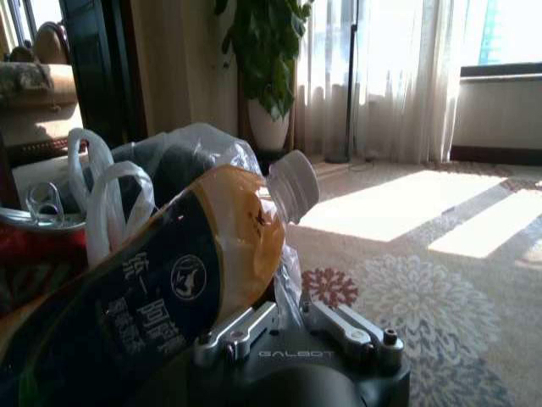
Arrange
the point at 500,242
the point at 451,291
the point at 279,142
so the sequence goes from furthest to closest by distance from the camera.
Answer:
the point at 279,142, the point at 500,242, the point at 451,291

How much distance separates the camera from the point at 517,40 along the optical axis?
1994 millimetres

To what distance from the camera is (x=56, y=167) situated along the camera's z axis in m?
2.525

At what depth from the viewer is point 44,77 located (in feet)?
9.184

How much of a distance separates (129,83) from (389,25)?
1961mm

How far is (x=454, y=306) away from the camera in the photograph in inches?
32.00

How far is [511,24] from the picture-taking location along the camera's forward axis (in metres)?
1.985

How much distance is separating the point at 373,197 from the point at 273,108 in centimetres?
78.7

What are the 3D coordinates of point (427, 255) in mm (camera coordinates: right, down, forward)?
(585, 134, 1046)

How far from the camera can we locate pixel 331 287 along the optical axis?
0.921m

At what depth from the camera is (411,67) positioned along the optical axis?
207.4 cm

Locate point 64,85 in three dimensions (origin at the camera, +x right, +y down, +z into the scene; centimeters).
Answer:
(-225.6, -99.8, 295.7)

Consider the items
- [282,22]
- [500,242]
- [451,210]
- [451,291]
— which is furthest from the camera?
[282,22]

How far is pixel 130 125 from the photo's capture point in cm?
201.4

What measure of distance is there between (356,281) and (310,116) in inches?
71.20

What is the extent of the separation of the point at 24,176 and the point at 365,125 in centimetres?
290.0

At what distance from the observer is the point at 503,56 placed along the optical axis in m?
2.044

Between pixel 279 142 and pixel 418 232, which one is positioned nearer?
pixel 418 232

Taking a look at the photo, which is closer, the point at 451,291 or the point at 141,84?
the point at 451,291

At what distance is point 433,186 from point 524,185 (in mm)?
507

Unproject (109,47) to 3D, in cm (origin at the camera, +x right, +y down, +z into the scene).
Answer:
(-115.0, -84.8, 192.1)

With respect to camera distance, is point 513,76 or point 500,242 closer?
point 500,242

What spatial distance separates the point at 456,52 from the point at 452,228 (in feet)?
4.156
